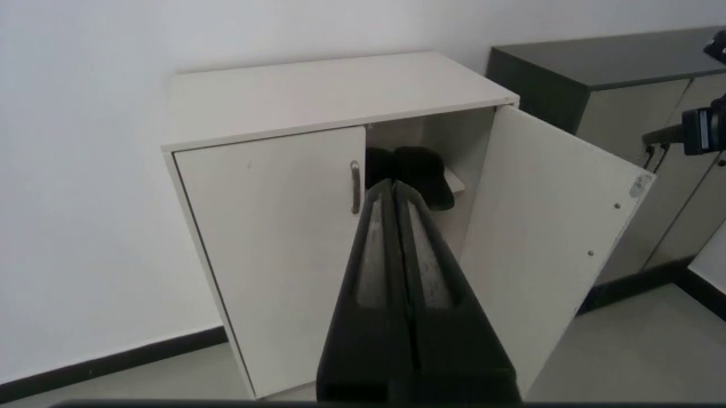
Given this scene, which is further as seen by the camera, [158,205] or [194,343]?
[194,343]

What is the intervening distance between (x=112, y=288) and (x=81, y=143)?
1.138 feet

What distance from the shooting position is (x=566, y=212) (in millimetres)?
539

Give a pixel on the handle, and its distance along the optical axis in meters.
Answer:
(356, 188), 0.516 meters

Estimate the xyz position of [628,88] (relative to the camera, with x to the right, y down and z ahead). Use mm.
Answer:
(443, -193, 627)

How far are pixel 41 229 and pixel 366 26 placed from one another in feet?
2.318

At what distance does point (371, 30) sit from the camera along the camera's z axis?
69.3 cm

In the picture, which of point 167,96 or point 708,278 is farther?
point 708,278

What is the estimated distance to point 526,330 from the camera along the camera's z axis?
2.199 ft

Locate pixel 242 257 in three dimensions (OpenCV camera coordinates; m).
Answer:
(-0.168, 0.075, 0.528)

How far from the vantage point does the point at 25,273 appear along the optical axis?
734 mm

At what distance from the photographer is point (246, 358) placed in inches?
26.29

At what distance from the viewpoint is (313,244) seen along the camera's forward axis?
56.4 centimetres

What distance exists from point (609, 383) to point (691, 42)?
854 mm

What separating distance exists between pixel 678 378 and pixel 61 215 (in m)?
1.531

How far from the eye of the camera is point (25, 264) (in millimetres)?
723

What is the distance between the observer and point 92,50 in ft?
1.879

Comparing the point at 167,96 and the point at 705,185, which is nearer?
the point at 167,96
